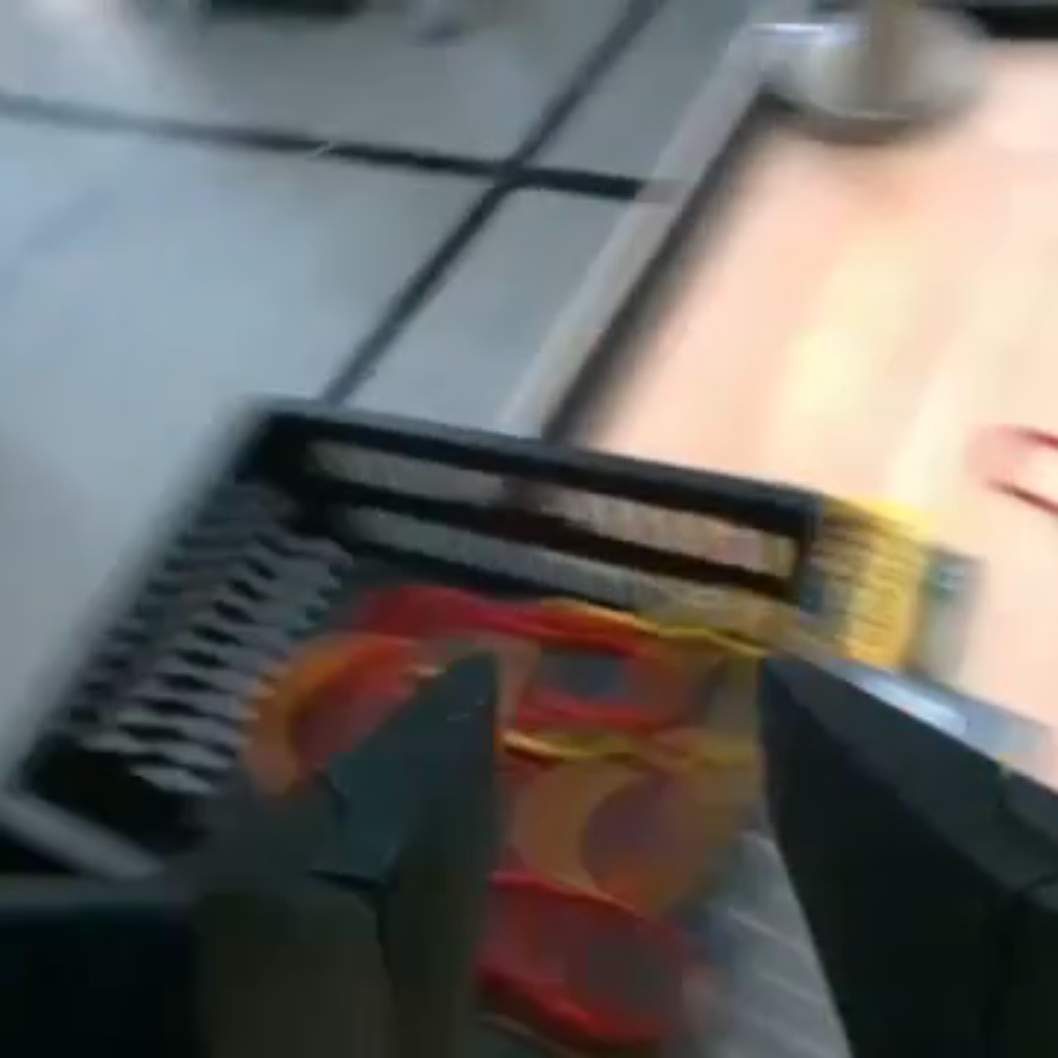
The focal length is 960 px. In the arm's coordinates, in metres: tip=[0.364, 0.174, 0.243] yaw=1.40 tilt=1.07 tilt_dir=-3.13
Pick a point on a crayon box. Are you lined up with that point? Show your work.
Crayon box: at (877, 583)
Where the gripper would land if lowered vertically: (767, 959)
Offset right in the picture ≈ 0.047 m
Offset up in the picture ≈ 0.151 m
Picture right, in the arm's axes = (cos(yaw), sin(yaw)) = (cos(1.40), sin(1.40)) = (0.170, 0.985)
Picture up, in the arm's axes = (-sin(yaw), cos(yaw)) = (-0.985, 0.170)
Move = offset right × picture right + offset up × picture up = 0.047 × (0.170, 0.985) + 0.151 × (-0.985, 0.170) = (-0.141, 0.072) m
Goal = tip + move = (0.364, 0.174) + (-0.141, 0.072) = (0.223, 0.246) m
Length of the move = √((-0.141)² + 0.072²) = 0.158 m
Lined up (within 0.02 m)? 0.158 ≥ 0.02, so no
